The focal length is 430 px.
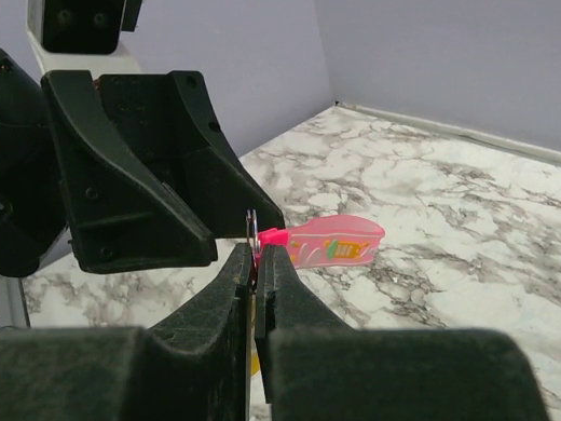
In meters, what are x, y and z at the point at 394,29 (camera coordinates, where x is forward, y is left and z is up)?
(0.755, -0.205, 0.326)

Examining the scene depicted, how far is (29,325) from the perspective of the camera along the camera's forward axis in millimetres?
614

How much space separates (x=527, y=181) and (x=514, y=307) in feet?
0.745

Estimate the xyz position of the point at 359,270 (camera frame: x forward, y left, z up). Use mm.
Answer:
(531, -99, -74)

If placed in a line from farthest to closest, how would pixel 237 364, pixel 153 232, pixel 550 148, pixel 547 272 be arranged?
pixel 550 148 > pixel 547 272 > pixel 153 232 > pixel 237 364

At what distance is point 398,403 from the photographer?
3.1 cm

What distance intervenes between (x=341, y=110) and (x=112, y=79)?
74.9cm

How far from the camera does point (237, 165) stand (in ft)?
0.724

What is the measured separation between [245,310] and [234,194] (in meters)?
0.127

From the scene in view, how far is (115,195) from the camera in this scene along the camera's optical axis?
200mm

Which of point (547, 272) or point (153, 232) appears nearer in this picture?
point (153, 232)

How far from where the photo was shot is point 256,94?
0.887 m

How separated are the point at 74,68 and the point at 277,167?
1.917 feet

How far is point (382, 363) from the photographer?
0.108 ft

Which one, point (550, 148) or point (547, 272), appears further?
point (550, 148)

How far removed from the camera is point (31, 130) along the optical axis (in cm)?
21.5

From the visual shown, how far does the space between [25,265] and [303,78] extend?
800 mm

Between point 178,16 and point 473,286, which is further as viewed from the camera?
point 178,16

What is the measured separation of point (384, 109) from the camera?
34.92 inches

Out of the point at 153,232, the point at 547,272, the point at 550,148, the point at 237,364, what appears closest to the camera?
the point at 237,364

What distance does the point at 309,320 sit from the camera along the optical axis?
0.082 m

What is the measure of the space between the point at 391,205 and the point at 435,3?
335 mm

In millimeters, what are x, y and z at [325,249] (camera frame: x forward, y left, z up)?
(189, -20, -17)
